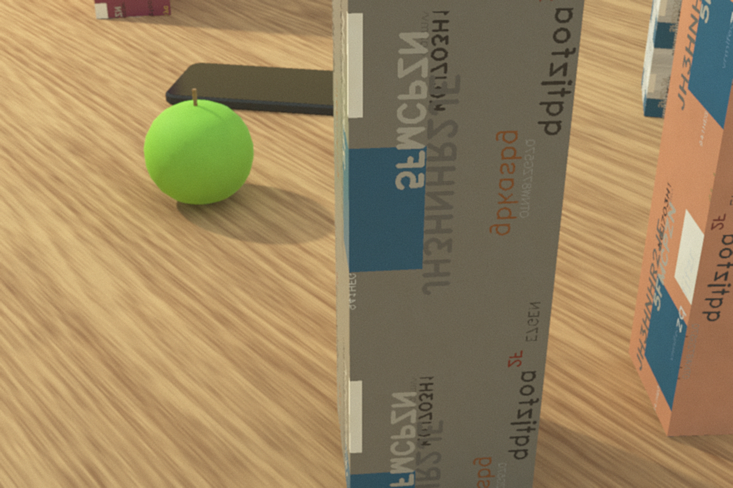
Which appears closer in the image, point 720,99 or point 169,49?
point 720,99

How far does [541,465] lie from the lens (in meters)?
0.43

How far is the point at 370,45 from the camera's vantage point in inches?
12.40

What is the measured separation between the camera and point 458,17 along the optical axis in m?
0.31

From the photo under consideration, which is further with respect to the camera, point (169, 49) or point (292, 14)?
point (292, 14)

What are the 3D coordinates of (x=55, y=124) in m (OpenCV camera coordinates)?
(-0.218, -0.084, 0.742)

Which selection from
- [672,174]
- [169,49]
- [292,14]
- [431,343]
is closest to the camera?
[431,343]

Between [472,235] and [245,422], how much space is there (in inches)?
6.29

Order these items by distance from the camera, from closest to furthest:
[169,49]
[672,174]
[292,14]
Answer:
[672,174] < [169,49] < [292,14]

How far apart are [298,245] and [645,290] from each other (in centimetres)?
20.2

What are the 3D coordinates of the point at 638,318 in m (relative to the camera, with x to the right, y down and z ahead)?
(0.125, 0.034, 0.485)

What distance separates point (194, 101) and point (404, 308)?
0.966 feet

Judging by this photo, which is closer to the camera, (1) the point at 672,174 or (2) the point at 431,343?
(2) the point at 431,343

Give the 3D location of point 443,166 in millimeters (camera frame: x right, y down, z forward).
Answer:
(25, -25, 337)

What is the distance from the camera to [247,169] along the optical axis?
622 mm

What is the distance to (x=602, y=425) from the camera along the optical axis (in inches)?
17.99

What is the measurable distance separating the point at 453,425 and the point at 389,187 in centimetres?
10.2

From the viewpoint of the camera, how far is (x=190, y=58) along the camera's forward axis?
86.2 cm

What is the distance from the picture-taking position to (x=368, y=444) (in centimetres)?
39.0

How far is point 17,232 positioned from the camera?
0.60 metres

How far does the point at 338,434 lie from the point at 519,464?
3.36 inches

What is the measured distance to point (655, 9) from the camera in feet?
2.46

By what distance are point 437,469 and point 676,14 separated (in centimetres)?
44.0
